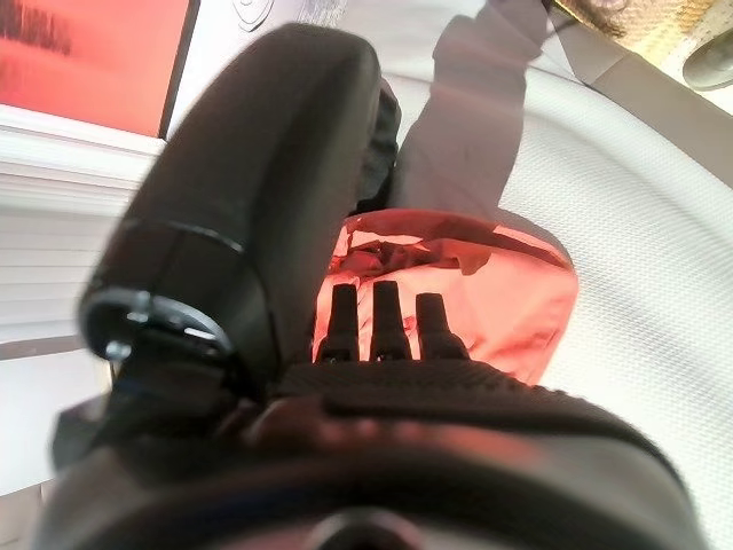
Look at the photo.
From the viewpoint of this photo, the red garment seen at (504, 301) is 0.27 meters away.
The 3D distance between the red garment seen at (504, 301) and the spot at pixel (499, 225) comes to 0.07 meters.
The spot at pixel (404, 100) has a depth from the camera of 0.38 meters.
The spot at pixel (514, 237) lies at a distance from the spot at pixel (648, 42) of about 0.45 meters.
